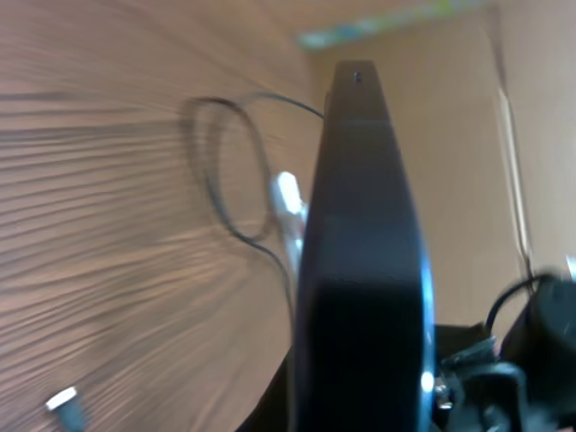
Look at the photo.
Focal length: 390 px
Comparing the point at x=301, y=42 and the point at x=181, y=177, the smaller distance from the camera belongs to the point at x=181, y=177.
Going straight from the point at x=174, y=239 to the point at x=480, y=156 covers 77.6 cm.
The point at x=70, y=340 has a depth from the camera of 26.2 cm.
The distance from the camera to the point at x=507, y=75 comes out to 84.5 cm.
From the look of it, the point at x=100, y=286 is 29.2 cm from the camera.
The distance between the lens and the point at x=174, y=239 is 37.8 cm.
